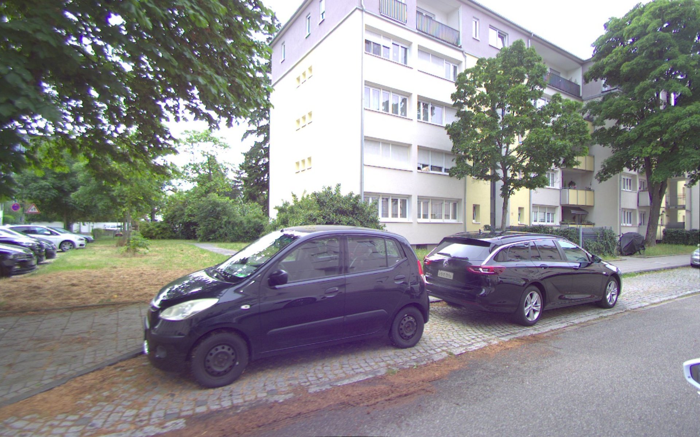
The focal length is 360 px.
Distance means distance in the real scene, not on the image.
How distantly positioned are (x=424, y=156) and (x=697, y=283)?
13.3 metres

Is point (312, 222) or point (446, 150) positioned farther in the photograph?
point (446, 150)

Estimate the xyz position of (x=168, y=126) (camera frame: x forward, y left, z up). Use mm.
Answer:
(9407, 4820, 2397)

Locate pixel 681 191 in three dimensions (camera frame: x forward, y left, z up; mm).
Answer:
(32653, -29929, 2619)

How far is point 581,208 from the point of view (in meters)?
29.5

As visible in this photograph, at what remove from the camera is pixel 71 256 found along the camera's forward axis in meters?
12.9

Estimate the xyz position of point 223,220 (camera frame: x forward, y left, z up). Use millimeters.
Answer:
(31283, 11239, 59)

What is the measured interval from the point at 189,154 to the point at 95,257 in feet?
94.2

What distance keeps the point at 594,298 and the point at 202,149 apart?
36603mm

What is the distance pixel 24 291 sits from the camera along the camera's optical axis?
20.2 feet

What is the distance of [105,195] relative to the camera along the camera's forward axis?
22.7 meters

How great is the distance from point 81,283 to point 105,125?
548cm

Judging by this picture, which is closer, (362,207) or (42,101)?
(42,101)

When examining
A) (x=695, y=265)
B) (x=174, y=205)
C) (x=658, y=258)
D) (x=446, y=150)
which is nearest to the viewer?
(x=695, y=265)

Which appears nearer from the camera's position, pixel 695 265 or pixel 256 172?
pixel 695 265

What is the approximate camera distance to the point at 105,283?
23.7ft

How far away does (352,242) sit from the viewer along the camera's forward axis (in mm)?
5633

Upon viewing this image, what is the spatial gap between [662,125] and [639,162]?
20.0 ft

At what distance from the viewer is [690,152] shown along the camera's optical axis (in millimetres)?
20275

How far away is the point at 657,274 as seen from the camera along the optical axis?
12085mm

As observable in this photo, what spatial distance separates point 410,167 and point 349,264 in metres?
15.7

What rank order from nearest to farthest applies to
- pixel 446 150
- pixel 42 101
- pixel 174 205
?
1. pixel 42 101
2. pixel 446 150
3. pixel 174 205

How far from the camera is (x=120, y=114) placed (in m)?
9.79
